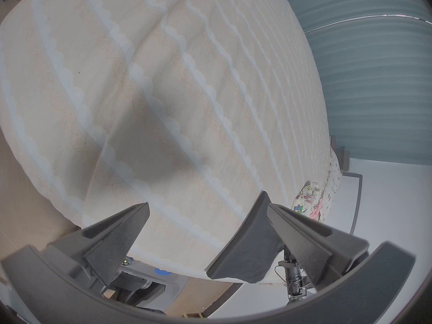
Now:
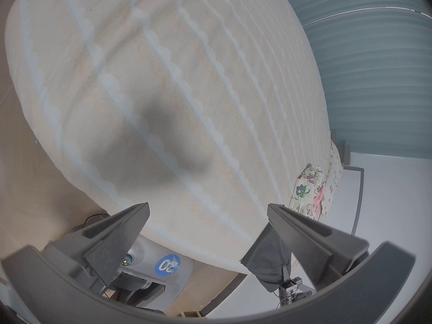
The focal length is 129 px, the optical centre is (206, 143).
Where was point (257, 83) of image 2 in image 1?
[262, 127]
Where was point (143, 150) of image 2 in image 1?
[162, 220]
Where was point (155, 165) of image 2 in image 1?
[173, 227]
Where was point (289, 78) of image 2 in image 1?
[293, 106]
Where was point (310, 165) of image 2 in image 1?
[308, 182]
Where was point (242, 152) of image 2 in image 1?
[245, 197]
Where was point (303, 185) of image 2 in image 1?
[300, 205]
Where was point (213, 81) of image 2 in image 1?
[221, 143]
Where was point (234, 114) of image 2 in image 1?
[239, 167]
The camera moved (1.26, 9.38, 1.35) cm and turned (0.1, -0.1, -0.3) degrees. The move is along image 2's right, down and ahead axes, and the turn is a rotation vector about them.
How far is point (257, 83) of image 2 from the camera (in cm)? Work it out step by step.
Same point in image 1: (262, 127)
Lens distortion: too large to triangulate
Depth: about 24.9 cm
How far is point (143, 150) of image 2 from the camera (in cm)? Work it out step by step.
Same point in image 1: (162, 220)
Lens distortion: too large to triangulate
Depth: about 13.8 cm
